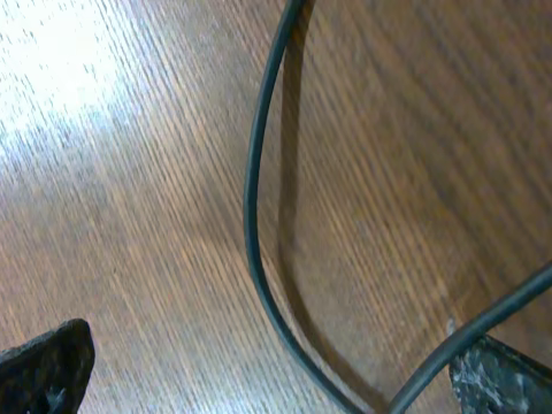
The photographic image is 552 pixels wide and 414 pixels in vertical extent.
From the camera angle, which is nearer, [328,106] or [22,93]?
[328,106]

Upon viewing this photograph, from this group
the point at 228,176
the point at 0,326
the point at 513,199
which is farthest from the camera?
the point at 0,326

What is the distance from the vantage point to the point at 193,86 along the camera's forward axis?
0.125 meters

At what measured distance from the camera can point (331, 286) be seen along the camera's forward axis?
117mm

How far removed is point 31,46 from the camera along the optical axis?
0.141 metres

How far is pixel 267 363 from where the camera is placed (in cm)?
12.3

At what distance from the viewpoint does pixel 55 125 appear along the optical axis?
0.458ft

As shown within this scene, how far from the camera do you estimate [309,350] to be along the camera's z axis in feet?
0.391

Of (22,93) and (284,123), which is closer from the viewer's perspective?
(284,123)

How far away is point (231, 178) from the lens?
12.3 cm

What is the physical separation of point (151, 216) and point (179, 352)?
0.160 feet

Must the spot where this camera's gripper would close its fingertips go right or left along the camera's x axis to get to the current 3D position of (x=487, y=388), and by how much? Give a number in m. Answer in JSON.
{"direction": "right", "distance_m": 0.046}

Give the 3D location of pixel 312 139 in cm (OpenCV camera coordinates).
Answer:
(1.1, -2.1, 11.7)

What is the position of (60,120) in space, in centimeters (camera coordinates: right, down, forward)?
(-8.1, -3.3, 13.9)

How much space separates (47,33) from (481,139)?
15.5 cm

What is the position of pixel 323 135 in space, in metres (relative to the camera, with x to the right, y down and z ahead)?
(0.015, -0.022, 0.116)

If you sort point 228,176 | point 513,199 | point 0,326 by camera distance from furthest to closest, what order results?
point 0,326 → point 228,176 → point 513,199

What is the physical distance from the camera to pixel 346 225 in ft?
0.377

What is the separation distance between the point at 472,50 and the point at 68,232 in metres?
0.149

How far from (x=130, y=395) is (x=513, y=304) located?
0.429ft

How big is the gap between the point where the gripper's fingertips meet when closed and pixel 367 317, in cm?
3.5

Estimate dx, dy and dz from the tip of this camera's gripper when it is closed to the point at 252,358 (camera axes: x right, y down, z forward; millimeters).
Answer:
(-7, 16, 29)

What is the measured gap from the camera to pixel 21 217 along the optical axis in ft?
0.475

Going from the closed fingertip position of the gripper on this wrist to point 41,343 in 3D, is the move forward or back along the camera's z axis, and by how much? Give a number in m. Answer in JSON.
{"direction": "back", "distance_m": 0.018}

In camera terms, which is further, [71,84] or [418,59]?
[71,84]

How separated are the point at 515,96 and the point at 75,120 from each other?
145 millimetres
